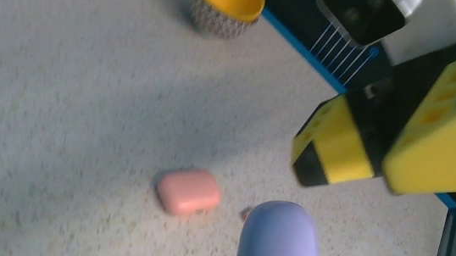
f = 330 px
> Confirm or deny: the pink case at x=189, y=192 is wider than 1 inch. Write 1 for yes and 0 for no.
1
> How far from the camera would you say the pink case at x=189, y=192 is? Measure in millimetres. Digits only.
310
